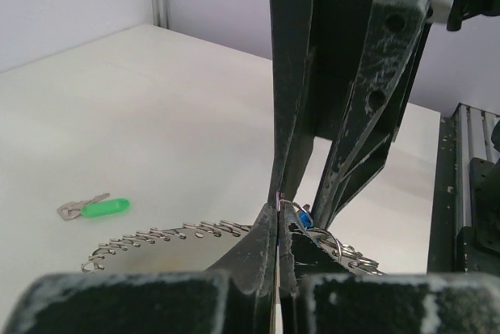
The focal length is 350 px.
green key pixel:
98,209
